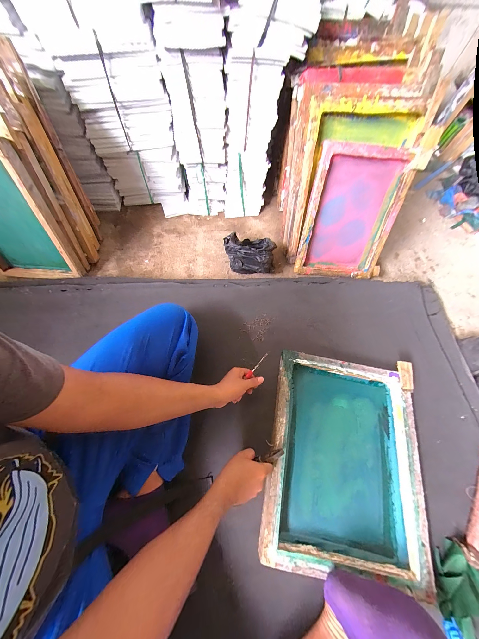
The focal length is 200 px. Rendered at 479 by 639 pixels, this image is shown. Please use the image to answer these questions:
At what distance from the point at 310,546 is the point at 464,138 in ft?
5.343

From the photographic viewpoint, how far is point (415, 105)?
1.713 feet

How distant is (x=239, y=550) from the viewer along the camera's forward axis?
0.449 metres

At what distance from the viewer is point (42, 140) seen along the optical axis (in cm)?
53.9

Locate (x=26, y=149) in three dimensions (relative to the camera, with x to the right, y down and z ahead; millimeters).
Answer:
(-531, -424, 505)

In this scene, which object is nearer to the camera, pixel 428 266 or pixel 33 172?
pixel 33 172

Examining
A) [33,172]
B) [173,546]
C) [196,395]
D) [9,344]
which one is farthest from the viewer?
[33,172]

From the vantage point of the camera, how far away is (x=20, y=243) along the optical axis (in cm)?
65.3

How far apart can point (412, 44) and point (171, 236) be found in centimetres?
88.8

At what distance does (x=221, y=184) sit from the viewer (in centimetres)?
78.1

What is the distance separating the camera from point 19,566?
9.17 inches

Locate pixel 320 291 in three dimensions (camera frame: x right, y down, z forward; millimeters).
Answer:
(268, -91, 668)

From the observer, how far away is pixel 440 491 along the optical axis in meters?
0.508

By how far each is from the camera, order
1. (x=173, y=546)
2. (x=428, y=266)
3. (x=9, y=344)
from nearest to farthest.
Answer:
(x=9, y=344) → (x=173, y=546) → (x=428, y=266)

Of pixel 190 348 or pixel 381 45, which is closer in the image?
pixel 190 348

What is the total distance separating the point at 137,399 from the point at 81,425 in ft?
0.274

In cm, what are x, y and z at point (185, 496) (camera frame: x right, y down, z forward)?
(-12.4, 40.4, 46.2)

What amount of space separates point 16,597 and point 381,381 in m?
0.773

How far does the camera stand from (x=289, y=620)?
388 mm

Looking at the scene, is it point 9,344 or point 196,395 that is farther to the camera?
point 196,395

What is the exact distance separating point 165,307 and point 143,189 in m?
0.628

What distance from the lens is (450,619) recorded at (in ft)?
1.354

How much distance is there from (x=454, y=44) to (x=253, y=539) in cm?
183.9
